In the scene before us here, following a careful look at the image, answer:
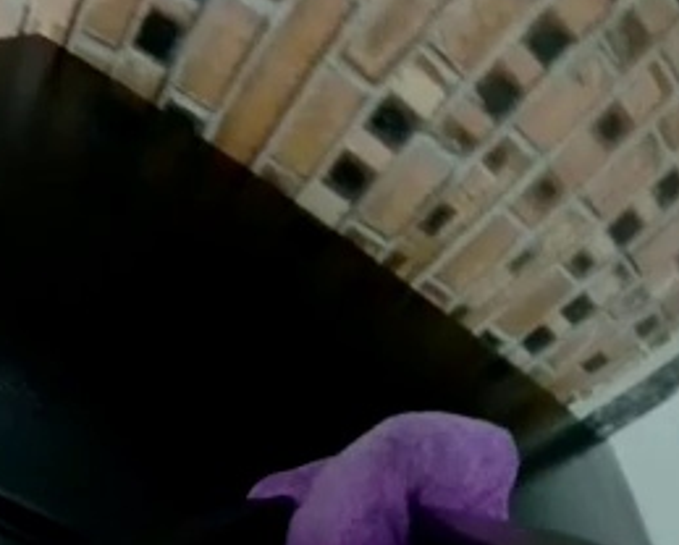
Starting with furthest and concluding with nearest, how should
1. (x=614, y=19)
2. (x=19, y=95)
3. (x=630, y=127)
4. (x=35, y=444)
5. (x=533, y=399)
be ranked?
(x=533, y=399), (x=630, y=127), (x=614, y=19), (x=19, y=95), (x=35, y=444)

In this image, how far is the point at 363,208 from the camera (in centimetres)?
44.7

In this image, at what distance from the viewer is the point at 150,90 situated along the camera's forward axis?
15.04 inches

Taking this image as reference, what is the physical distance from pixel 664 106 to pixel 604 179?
0.11 m

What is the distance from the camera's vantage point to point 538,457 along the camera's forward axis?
43.7 cm

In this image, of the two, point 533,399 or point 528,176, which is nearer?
point 528,176

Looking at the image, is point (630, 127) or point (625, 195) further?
point (625, 195)

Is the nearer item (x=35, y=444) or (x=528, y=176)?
(x=35, y=444)

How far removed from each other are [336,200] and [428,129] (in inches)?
4.95

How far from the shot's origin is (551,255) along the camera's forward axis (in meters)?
0.47

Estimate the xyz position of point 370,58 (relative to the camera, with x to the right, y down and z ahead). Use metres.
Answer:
(0.030, -0.207, 0.361)

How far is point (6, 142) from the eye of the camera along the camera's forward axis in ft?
0.75

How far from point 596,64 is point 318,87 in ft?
0.94

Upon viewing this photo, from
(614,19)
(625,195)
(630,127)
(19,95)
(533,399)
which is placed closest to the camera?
(19,95)

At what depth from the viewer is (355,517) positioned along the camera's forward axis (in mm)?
83

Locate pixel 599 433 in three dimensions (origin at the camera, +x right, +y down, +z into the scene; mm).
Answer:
(485, 293, 617)

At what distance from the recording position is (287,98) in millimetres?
385

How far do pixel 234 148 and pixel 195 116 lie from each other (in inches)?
2.10

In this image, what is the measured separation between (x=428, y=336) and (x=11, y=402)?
1.311 feet

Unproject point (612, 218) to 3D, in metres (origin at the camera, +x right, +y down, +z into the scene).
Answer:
(0.336, -0.072, 0.431)

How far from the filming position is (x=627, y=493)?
55.2 centimetres

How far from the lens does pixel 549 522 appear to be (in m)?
0.37

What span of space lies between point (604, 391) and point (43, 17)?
94.6 centimetres
